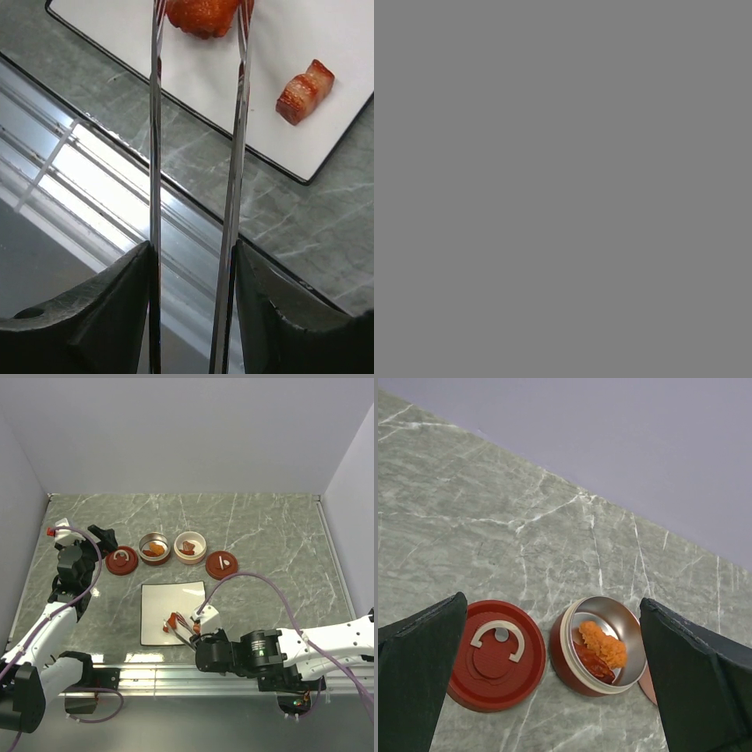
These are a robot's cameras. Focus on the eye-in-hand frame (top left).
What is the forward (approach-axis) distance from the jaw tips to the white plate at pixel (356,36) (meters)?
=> 0.148
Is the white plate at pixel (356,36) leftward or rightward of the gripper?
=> right
